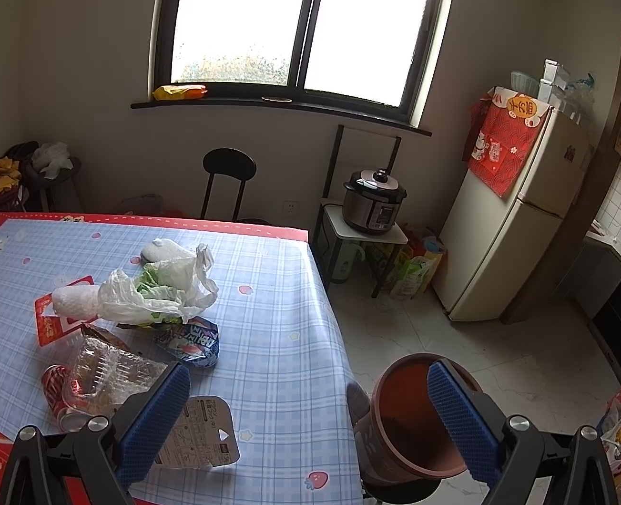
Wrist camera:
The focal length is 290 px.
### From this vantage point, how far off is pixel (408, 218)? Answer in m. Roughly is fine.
1.86 m

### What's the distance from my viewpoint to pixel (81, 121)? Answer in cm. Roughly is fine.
106 cm

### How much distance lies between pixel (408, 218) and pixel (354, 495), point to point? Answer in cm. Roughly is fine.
177 cm

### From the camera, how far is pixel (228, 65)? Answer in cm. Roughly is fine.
124 cm

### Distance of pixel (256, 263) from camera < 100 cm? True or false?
true

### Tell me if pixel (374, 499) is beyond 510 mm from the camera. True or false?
true

